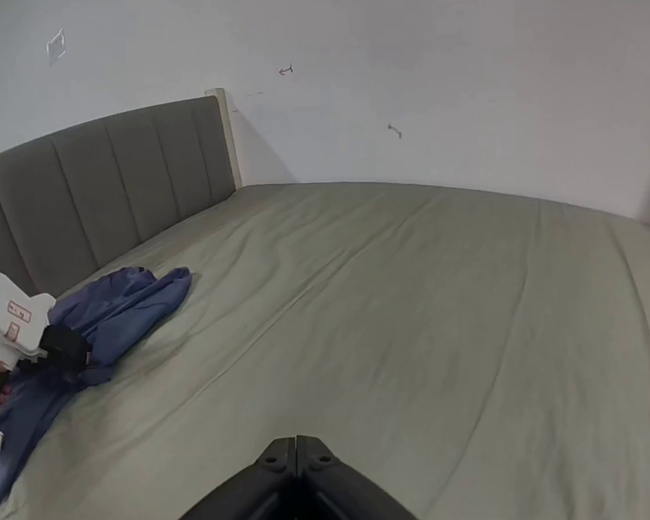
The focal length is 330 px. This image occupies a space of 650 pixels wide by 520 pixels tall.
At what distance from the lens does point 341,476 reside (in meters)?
0.07

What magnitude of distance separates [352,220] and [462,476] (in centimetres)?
59.1

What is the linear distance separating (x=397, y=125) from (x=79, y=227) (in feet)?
2.98

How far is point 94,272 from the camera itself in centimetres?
66.2

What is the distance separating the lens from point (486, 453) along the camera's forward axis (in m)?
0.23

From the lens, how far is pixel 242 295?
49.1 cm

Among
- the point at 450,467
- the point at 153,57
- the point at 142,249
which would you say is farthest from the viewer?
the point at 153,57

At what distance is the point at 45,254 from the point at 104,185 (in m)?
0.23

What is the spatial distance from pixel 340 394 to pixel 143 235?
2.417 feet

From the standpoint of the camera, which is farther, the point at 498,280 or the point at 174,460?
the point at 498,280

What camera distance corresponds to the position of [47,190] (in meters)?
0.54

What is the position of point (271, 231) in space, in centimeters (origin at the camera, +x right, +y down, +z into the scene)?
(-11.8, -6.6, 72.7)

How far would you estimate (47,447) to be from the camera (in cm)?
23.8

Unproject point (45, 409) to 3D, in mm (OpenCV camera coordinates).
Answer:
(-345, 174, 274)

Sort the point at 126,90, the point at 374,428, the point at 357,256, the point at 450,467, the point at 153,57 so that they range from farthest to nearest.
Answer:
the point at 126,90 > the point at 153,57 > the point at 357,256 > the point at 374,428 > the point at 450,467

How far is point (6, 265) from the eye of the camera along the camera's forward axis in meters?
0.45

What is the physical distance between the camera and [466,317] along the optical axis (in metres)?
0.40

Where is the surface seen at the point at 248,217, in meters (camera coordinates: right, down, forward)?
(-0.197, -0.115, 0.844)

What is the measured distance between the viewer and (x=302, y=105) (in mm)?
1024

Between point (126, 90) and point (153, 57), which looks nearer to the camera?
point (153, 57)

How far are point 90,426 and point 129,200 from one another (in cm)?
64.6

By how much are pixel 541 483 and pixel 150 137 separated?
104.7 cm

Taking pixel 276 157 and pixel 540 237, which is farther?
pixel 276 157
